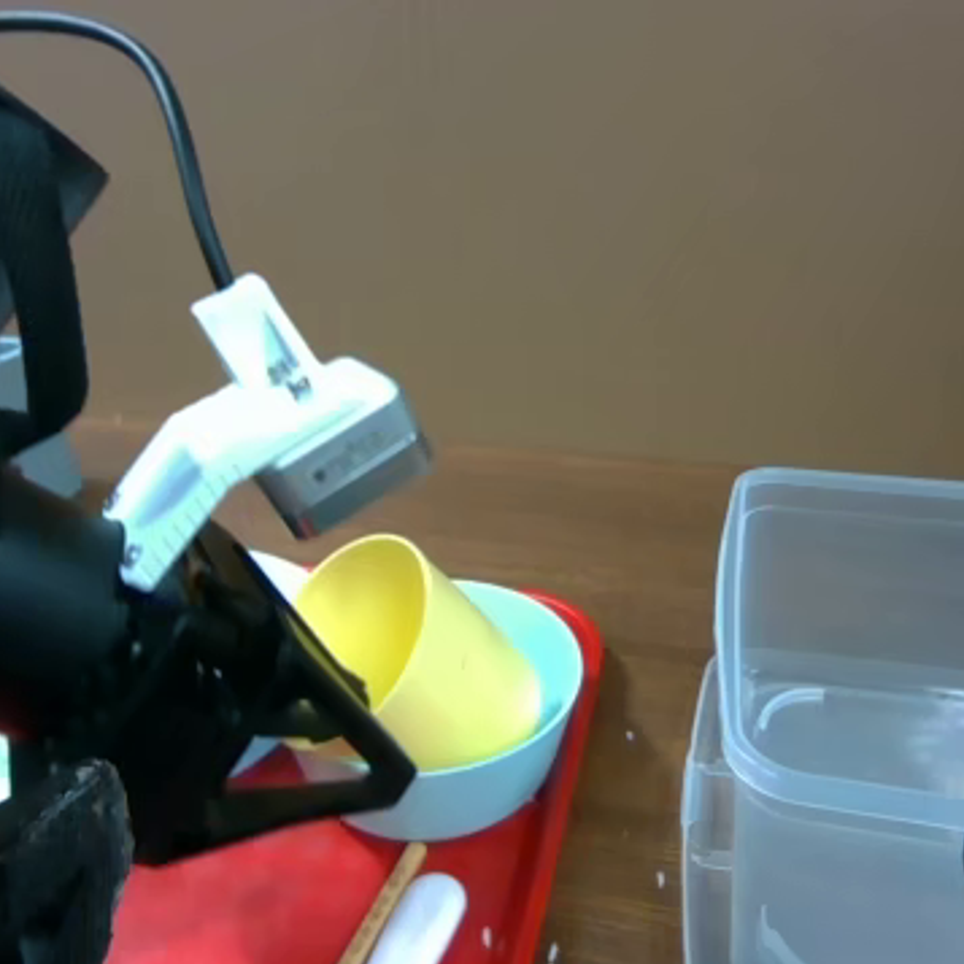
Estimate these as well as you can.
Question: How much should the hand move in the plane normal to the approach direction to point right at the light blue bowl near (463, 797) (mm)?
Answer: 31 to the left and 156 down

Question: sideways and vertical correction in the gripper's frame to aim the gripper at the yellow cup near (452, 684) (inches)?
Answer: 1.4 to the left and 4.7 down

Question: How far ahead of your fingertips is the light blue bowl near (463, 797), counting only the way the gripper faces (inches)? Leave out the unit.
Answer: 6.3

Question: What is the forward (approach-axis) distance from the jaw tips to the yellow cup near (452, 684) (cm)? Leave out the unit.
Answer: 17.8

